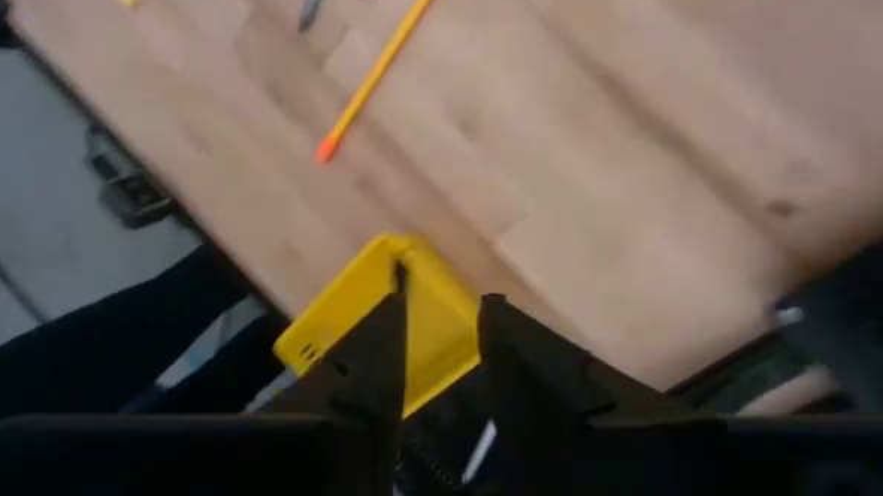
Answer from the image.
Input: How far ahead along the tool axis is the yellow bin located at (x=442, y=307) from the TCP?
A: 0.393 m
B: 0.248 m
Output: B: 0.248 m
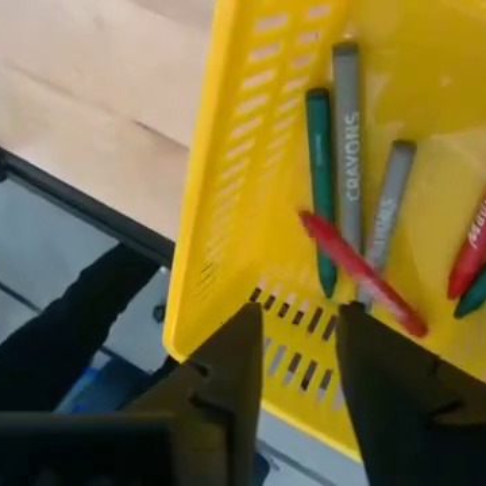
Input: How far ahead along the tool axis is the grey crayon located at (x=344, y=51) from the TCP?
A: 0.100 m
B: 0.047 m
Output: B: 0.047 m
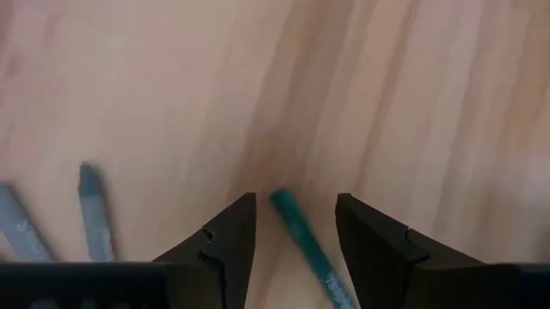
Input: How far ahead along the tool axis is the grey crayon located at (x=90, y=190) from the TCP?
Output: 0.005 m
